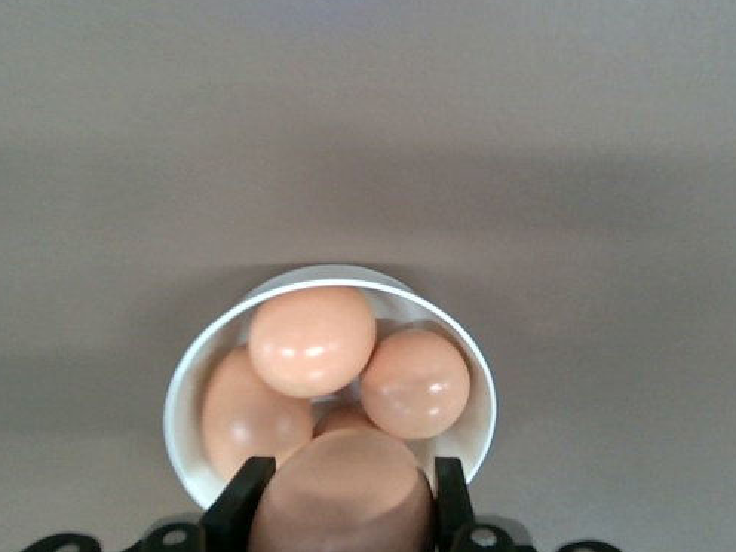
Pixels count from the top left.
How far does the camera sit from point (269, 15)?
Approximately 7.6 in.
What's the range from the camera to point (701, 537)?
Approximately 12.0 in.
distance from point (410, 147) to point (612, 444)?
Approximately 7.0 in.
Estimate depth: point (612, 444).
Approximately 10.8 in.
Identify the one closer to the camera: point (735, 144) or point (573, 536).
Point (735, 144).
